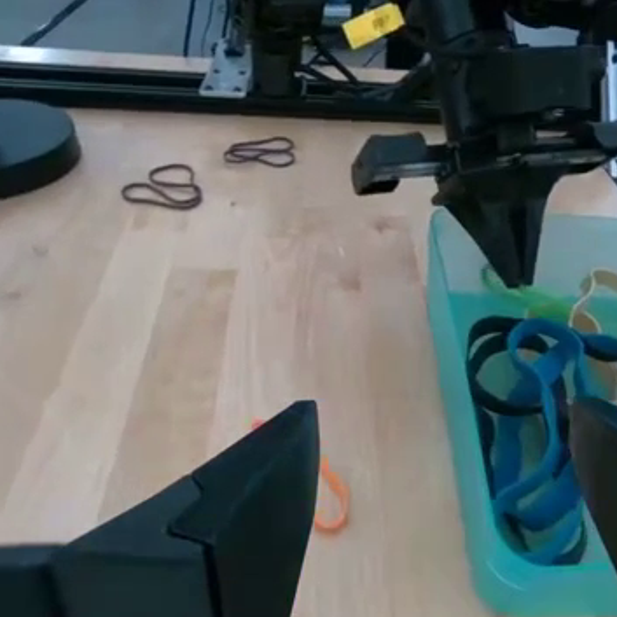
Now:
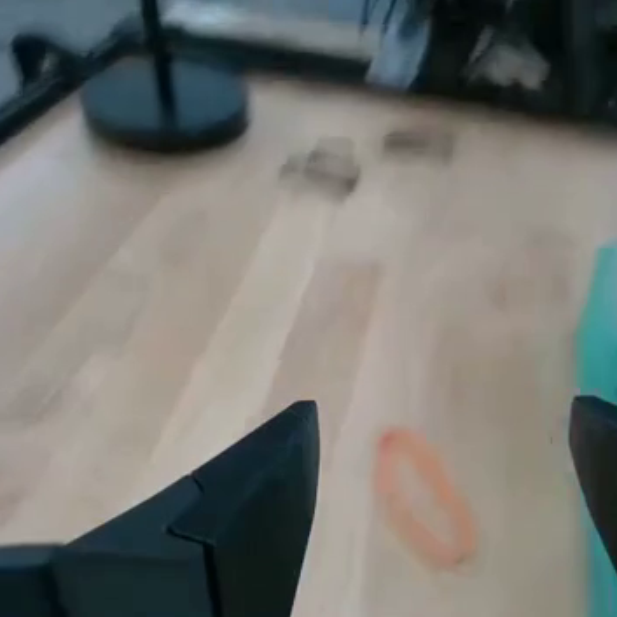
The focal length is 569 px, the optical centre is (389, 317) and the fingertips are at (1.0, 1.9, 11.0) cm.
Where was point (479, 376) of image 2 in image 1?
[342, 356]
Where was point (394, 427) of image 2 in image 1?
[263, 414]
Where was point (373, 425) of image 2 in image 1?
[242, 415]
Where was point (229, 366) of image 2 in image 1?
[86, 387]
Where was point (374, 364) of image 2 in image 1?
[238, 360]
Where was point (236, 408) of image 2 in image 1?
[100, 427]
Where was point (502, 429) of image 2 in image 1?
[368, 399]
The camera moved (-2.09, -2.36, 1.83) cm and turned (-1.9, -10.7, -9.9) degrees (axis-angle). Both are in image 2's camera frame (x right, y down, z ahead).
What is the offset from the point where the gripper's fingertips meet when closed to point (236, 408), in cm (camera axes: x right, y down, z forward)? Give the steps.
Match in image 1: (100, 427)
Lens distortion: small
With the camera's turn undone = (100, 427) rotated by (1.9, 10.7, 9.9) degrees = (212, 362)
Disparity in y = 362 − 408 = -46 px
Pixels from centre = 362 − 317 = 45 px
Depth = (focal length × move down − pixels from centre × move ahead) ÷ disparity = (569 × (-2.36) − 45 × 1.83) ÷ (-46) = (-1342.84 − 82.35) ÷ (-46) = -1425.19 ÷ (-46) = 31.0 cm
Right of the camera = (x − centre x) × depth ÷ focal length = (236 − 389) × 31.0 ÷ 569 = -8.3 cm
Down from the camera = (y − centre y) × depth ÷ focal length = (408 − 317) × 31.0 ÷ 569 = 5.0 cm
Offset = (right, down, depth) − fingertips = (-8.3, 5.0, 31.0) − (1.0, 1.9, 11.0) = (-9.3, 3.1, 20.0) cm
If I closed now, would that point be between the fingertips? no
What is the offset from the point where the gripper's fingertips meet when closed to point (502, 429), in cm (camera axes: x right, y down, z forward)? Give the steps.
Match in image 1: (368, 399)
Lens distortion: small
With the camera's turn undone = (368, 399) rotated by (1.9, 10.7, 9.9) degrees = (462, 385)
Disparity in y = 385 − 429 = -44 px
Pixels from centre = 385 − 317 = 68 px
Depth = (focal length × move down − pixels from centre × move ahead) ÷ disparity = (569 × (-2.36) − 68 × 1.83) ÷ (-44) = (-1342.84 − 124.44) ÷ (-44) = -1467.28 ÷ (-44) = 33.3 cm
Right of the camera = (x − centre x) × depth ÷ focal length = (502 − 389) × 33.3 ÷ 569 = 6.6 cm
Down from the camera = (y − centre y) × depth ÷ focal length = (429 − 317) × 33.3 ÷ 569 = 6.6 cm
Offset = (right, down, depth) − fingertips = (6.6, 6.6, 33.3) − (1.0, 1.9, 11.0) = (5.6, 4.7, 22.3) cm
If I closed now, would that point be between the fingertips? no
